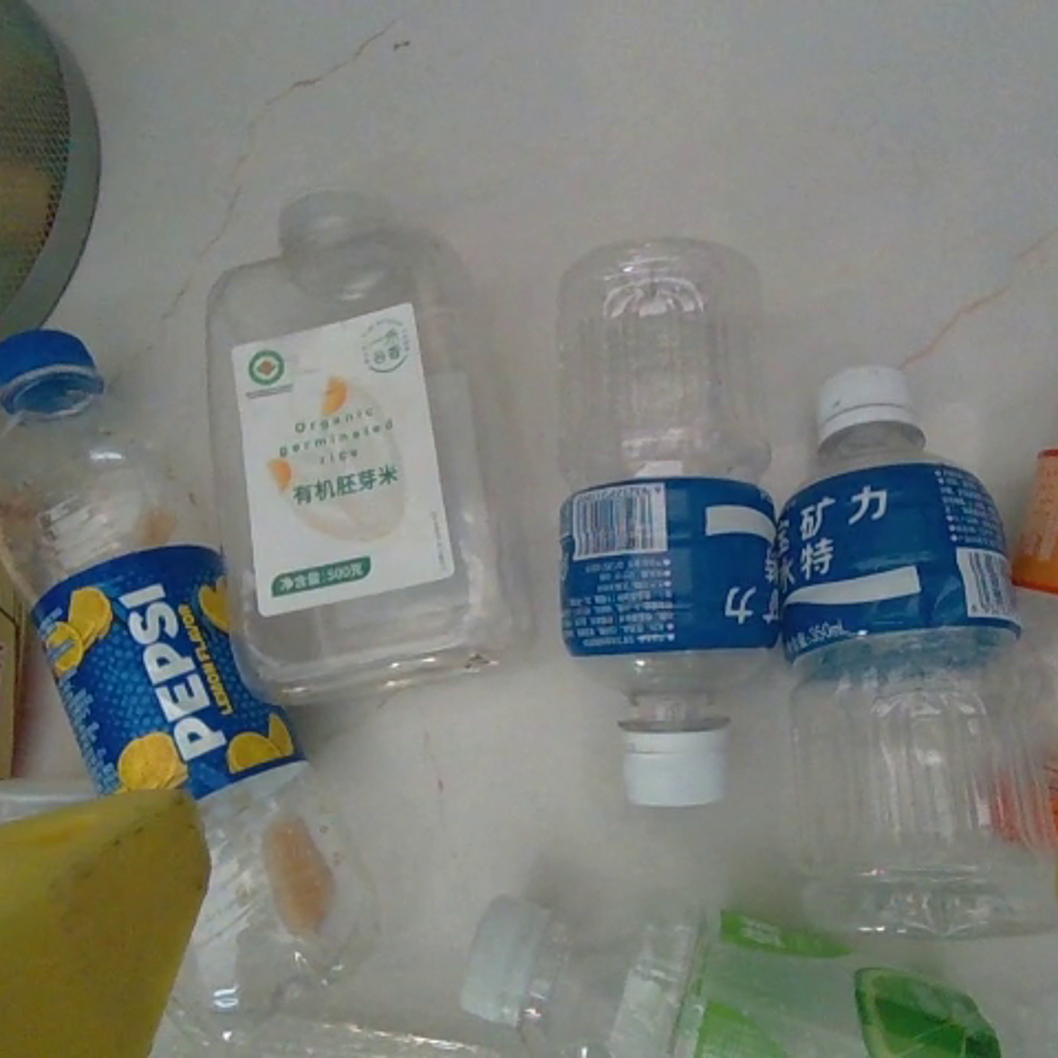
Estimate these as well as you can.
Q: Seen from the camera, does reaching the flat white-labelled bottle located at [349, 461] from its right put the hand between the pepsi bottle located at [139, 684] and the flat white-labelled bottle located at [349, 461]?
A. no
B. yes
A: A
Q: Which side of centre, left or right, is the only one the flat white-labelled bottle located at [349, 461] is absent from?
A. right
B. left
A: A
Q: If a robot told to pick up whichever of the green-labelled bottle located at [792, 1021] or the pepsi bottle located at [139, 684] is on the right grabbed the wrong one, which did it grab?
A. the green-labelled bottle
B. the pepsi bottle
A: B
